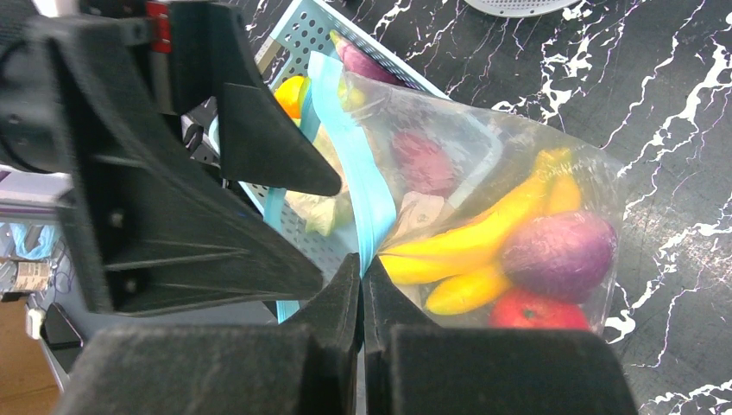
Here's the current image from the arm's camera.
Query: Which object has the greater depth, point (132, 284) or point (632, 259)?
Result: point (632, 259)
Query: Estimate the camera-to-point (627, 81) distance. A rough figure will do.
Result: 33 centimeters
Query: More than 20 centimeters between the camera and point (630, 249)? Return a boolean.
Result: true
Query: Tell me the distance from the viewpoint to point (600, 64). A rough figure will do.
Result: 34 centimeters
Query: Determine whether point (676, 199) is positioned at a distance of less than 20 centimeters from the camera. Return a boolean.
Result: false
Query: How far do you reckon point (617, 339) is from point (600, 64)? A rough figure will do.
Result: 24 centimeters
